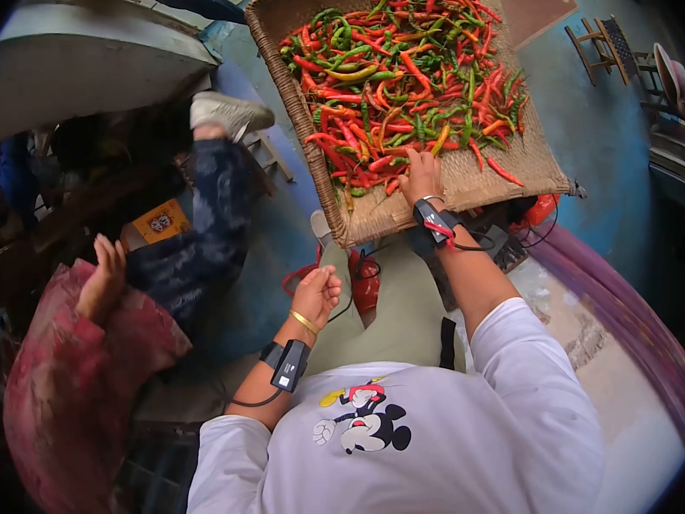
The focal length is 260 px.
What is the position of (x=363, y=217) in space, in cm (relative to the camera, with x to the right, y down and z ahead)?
(4.5, -8.5, 55.8)

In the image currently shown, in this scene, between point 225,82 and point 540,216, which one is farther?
point 540,216

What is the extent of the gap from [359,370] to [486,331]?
21.7cm

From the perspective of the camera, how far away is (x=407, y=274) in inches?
26.06

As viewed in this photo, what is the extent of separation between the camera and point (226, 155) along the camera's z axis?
1.674 feet

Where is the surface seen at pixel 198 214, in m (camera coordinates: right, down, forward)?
(-0.321, -0.094, 0.519)

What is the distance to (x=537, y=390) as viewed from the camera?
0.156 metres

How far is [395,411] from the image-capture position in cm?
22.5

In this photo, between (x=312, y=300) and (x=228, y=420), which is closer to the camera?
(x=228, y=420)

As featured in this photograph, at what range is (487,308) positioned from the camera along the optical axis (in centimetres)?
29.0

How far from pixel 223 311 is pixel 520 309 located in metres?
1.259

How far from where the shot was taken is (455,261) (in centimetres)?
33.0

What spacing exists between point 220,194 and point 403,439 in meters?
0.545

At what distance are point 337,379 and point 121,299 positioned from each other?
14.87 inches

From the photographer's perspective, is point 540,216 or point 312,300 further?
point 540,216

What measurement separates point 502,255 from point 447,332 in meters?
0.465

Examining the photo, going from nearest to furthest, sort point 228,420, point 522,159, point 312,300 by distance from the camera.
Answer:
point 228,420, point 312,300, point 522,159

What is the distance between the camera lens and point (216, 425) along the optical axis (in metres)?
0.263

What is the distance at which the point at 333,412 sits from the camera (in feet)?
0.824

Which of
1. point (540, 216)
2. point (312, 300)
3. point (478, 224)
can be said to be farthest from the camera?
point (540, 216)

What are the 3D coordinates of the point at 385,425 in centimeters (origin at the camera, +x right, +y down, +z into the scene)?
(4.2, 16.3, 21.6)

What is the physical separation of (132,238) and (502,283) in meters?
1.216

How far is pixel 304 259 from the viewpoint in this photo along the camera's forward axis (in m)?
1.103
